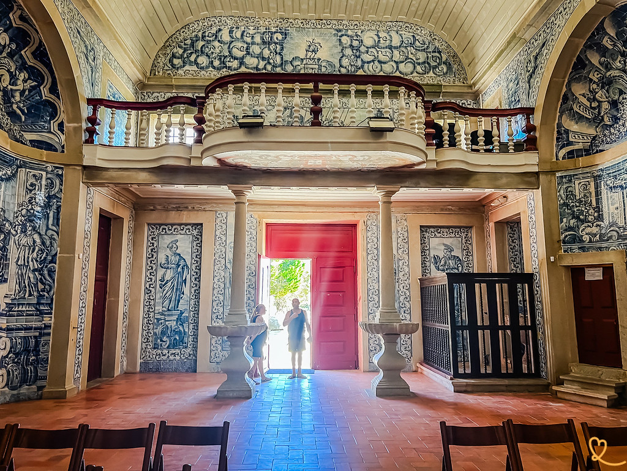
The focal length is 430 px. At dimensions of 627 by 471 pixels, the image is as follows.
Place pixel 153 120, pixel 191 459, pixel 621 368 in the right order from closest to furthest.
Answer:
pixel 191 459
pixel 621 368
pixel 153 120

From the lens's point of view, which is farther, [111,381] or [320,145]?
[111,381]

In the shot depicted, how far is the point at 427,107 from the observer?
6.82 meters

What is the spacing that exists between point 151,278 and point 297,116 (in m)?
4.77

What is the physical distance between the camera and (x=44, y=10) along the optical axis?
595cm

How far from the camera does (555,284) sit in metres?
6.79

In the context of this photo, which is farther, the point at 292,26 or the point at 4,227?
the point at 292,26

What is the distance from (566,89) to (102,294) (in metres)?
8.85

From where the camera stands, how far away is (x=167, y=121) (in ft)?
22.3

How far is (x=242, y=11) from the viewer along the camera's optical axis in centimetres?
926

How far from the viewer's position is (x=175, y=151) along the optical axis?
6.74m

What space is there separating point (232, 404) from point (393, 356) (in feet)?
8.32

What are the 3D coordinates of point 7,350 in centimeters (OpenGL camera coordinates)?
(-427, -160, -596)

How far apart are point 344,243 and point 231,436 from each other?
19.0 feet

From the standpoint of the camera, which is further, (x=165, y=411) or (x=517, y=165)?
(x=517, y=165)

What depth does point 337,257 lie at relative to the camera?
31.7 feet

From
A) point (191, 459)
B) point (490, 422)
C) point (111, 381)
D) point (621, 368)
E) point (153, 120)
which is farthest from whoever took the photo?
point (153, 120)

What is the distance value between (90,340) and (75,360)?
1008 millimetres

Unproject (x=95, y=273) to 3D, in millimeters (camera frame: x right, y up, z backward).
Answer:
(-3861, -677, -7566)

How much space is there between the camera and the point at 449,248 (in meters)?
9.22

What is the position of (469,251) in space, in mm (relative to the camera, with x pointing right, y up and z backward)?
(3377, -350, -9234)

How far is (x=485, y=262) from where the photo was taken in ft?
29.8

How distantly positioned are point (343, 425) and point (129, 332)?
5.43 metres
